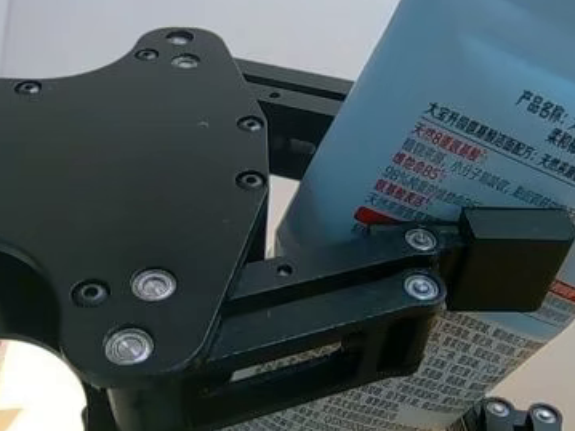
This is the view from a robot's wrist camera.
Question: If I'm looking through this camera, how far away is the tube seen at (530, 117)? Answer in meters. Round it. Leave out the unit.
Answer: 0.10

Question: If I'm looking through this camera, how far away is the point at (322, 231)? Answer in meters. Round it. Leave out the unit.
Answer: 0.11

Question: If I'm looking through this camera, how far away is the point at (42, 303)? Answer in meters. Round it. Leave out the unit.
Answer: 0.09

